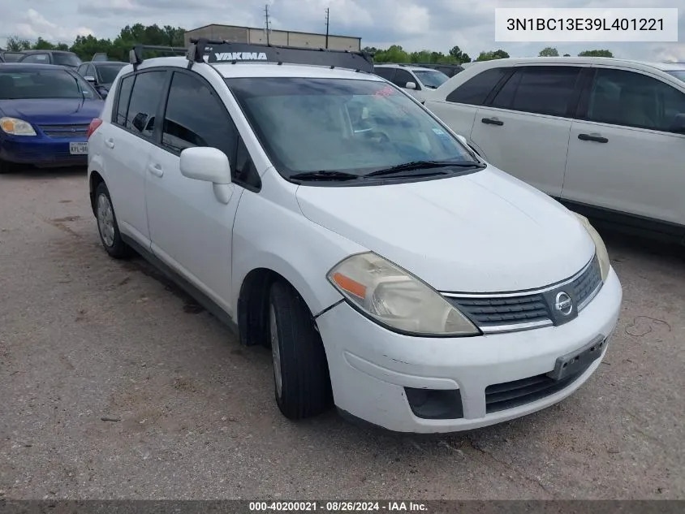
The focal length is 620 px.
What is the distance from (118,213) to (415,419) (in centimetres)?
313

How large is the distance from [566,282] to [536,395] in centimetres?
49

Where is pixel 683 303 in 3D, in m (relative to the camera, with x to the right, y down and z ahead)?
(2.42, 0.33, 4.39)

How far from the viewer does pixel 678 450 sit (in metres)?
2.73

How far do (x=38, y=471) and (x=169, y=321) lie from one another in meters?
1.53

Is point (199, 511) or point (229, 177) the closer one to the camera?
point (199, 511)

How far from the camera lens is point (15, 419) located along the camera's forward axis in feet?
9.49

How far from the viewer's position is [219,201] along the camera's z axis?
3.19m

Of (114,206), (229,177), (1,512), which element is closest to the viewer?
(1,512)

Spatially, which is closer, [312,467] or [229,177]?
[312,467]

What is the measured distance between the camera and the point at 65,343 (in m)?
3.65

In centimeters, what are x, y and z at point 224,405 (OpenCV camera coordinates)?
(-58, 73, 305)

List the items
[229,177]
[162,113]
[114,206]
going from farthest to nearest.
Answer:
[114,206] > [162,113] > [229,177]

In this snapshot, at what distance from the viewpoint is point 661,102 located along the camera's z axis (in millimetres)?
5017

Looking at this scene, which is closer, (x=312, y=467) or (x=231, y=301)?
(x=312, y=467)

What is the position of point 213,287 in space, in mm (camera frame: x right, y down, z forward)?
(-708, 169, 3390)

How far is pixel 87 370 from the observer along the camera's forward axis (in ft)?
11.0

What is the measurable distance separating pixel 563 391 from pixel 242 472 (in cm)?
140

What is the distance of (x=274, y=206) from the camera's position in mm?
2879

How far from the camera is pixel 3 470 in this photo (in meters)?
2.54

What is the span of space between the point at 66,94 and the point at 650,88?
817cm

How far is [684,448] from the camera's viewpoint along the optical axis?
8.98 feet

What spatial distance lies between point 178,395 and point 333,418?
2.68ft
